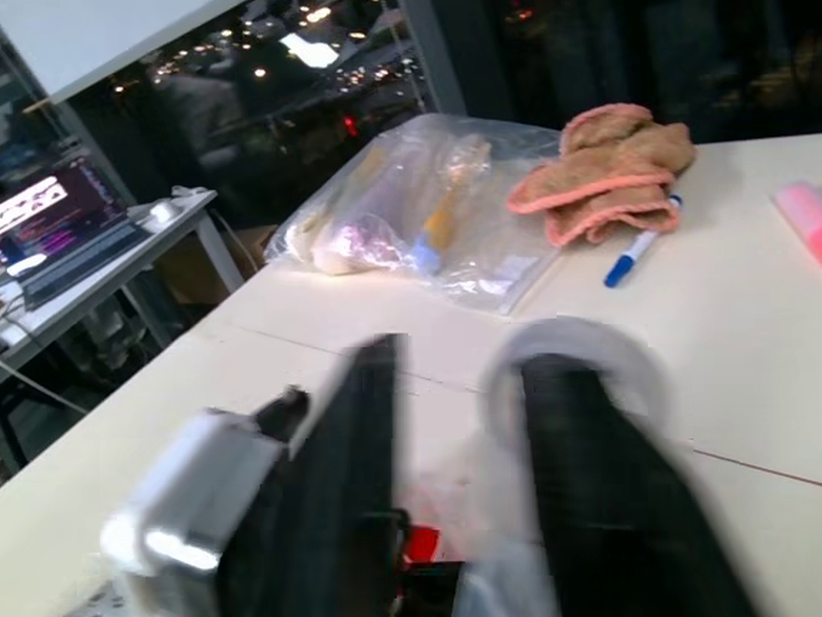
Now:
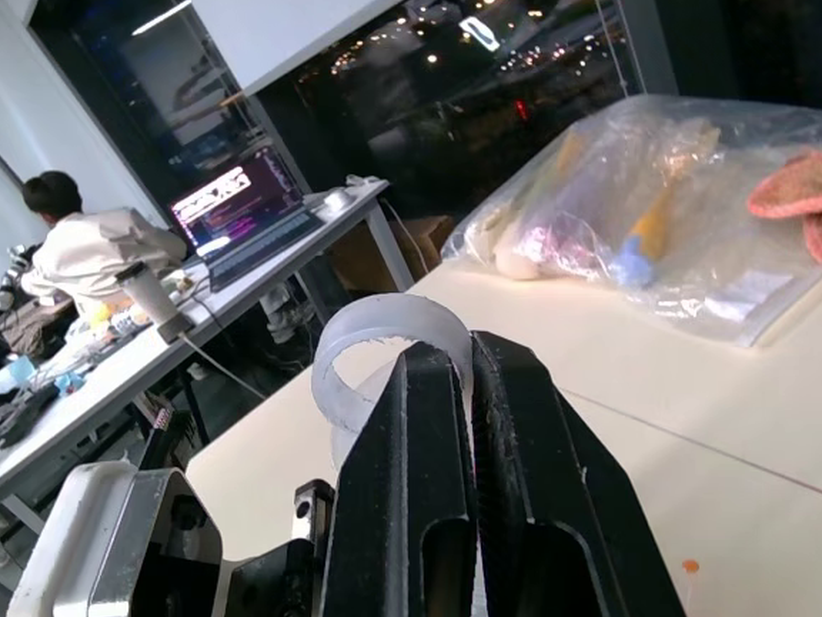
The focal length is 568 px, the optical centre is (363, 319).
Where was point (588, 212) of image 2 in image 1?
[387, 212]
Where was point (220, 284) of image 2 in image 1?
[36, 302]
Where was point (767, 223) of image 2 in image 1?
[521, 218]
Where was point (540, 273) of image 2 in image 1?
[352, 267]
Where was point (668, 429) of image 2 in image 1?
[450, 383]
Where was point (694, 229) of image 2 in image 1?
[470, 224]
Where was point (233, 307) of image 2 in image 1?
[53, 326]
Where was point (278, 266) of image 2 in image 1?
[102, 280]
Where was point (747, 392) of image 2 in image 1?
[505, 348]
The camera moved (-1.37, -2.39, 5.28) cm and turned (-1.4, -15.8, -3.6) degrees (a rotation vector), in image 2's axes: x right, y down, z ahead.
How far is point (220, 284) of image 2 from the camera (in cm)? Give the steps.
In image 1: (36, 302)
Lens distortion: small
Corrected for the turn = (36, 302) rotated by (1.4, 15.8, 3.6) degrees = (222, 277)
Shift in y = 277 - 284 = -7 px, too small to triangulate
Estimated depth ~ 160.8 cm
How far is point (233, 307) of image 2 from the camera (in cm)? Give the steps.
In image 1: (53, 326)
Lens distortion: small
Corrected for the turn = (53, 326) rotated by (1.4, 15.8, 3.6) degrees = (234, 299)
Shift in y = 299 - 307 = -8 px, too small to triangulate
Estimated depth ~ 147.8 cm
